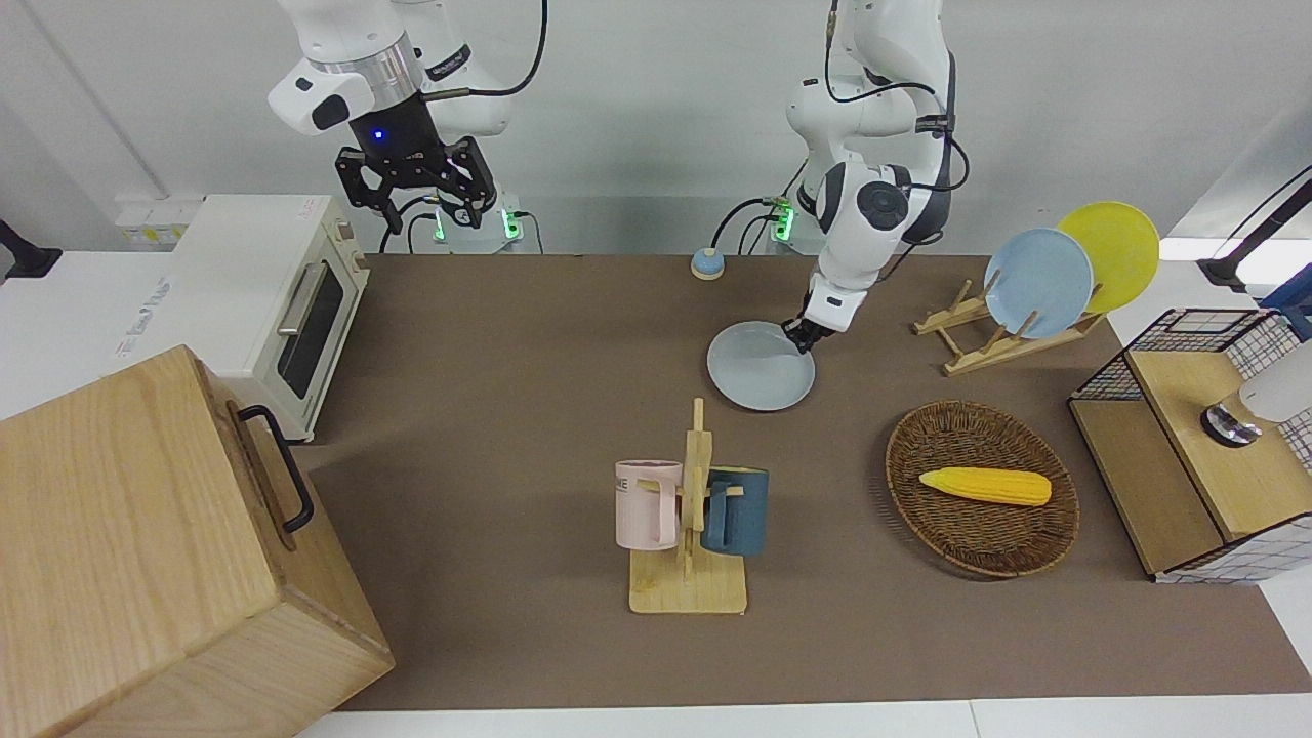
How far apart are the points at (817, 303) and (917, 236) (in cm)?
17.4
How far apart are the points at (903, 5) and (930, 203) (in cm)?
25.4
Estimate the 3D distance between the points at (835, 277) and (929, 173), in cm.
19.2
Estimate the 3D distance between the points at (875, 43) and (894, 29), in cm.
2.8
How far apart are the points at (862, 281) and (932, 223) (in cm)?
12.6
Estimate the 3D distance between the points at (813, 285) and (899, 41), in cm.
33.4
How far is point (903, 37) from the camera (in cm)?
82.0
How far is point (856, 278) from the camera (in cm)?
87.9
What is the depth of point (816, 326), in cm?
101.3
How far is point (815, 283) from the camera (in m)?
0.92
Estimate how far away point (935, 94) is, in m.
0.85
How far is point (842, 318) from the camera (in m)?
0.90
